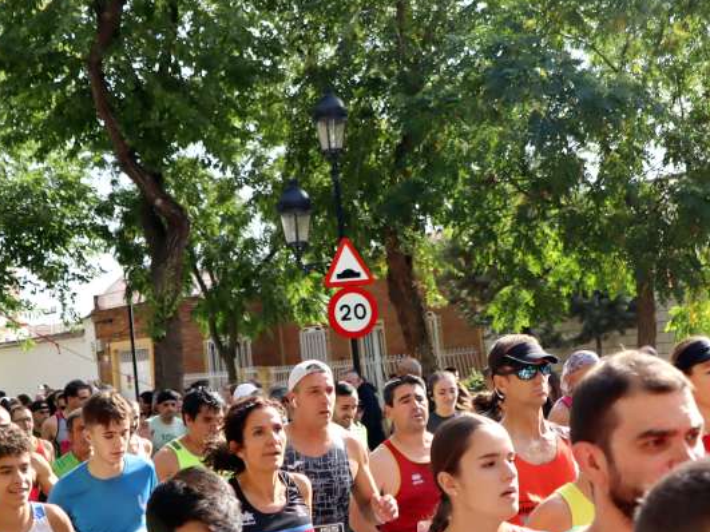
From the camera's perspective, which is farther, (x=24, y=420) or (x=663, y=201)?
(x=663, y=201)

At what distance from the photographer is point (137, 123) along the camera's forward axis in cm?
2388

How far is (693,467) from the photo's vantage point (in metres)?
2.28

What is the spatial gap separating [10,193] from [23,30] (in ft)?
43.0

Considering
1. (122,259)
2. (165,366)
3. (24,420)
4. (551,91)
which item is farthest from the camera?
(122,259)

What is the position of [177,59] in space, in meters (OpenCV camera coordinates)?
(-2.64, -3.08, 24.16)

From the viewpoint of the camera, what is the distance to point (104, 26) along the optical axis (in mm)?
23403

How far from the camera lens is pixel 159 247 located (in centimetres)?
2502

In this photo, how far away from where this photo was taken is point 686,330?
82.5ft

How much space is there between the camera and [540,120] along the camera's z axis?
22.2 meters

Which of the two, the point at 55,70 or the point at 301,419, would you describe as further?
the point at 55,70

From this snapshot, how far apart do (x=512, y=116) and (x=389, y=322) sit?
1149 inches

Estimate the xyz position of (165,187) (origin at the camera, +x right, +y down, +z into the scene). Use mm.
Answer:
(-2879, -1189, 24665)

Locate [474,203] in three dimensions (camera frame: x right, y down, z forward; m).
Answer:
(1.77, -0.92, 23.88)

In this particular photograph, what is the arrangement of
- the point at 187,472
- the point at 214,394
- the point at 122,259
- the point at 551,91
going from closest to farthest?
the point at 187,472 < the point at 214,394 < the point at 551,91 < the point at 122,259

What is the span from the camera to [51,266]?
119 ft

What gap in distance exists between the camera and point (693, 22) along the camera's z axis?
23152 mm

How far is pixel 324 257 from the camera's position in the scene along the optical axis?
85.8 ft

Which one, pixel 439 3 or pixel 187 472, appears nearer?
pixel 187 472

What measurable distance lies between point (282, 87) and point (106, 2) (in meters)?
4.33

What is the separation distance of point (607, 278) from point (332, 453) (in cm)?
1629

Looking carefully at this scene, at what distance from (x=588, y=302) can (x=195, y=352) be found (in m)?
20.8

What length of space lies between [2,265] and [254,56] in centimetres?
1315
